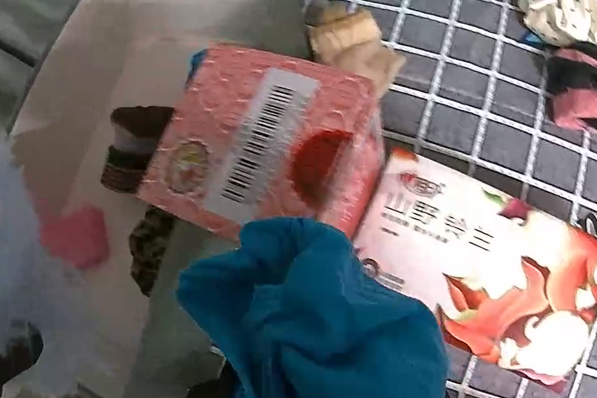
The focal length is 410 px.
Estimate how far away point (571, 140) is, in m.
0.255
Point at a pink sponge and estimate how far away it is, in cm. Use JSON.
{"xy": [74, 238], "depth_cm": 31.0}
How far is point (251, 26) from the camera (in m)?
0.279
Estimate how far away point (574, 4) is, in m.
0.223
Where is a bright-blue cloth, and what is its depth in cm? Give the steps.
Pixel: (337, 360)
Edges: (239, 379), (443, 345)
Span in pixels = sqrt((443 - 239)^2 + (379 - 345)^2) = 207 px
Real span ≈ 4.4 cm
Distance = focal length * real span / span in pixels = 410 * 4.4 / 207 = 8.7 cm
